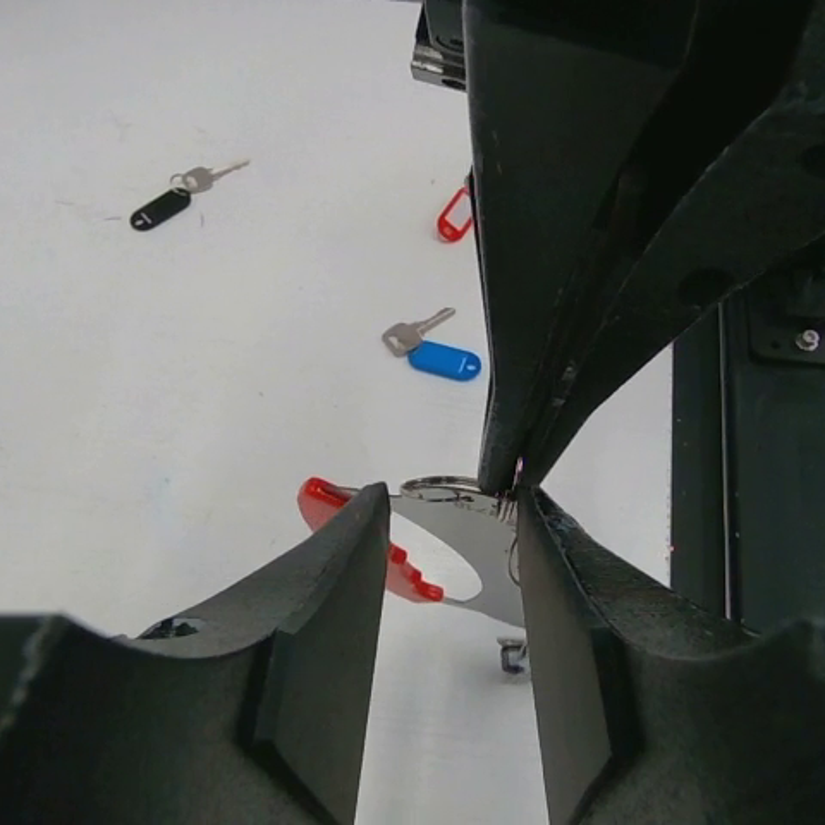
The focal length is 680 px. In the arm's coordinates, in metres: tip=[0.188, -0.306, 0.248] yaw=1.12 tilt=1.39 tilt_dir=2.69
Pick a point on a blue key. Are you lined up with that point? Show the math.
Blue key: at (437, 360)
Where the gripper would land if lowered straight down: (457, 669)
Offset right in the image ~ -0.014 m
Offset up in the image ~ 0.189 m
Image right, in the arm's axes = (cos(yaw), sin(yaw)) = (cos(1.12), sin(1.12)) = (0.436, 0.900)
Image up, in the arm's axes = (-sin(yaw), cos(yaw)) = (-0.900, 0.436)
Move = offset right * image right + offset up * image up = -0.014 * (0.436, 0.900) + 0.189 * (-0.900, 0.436) = (-0.176, 0.070) m
New position = tip + move = (0.188, -0.306) + (-0.176, 0.070) = (0.012, -0.236) m
Distance to move = sqrt((-0.176)**2 + 0.070**2) = 0.189 m
Lined up (within 0.02 m)? 0.189 >= 0.02, so no
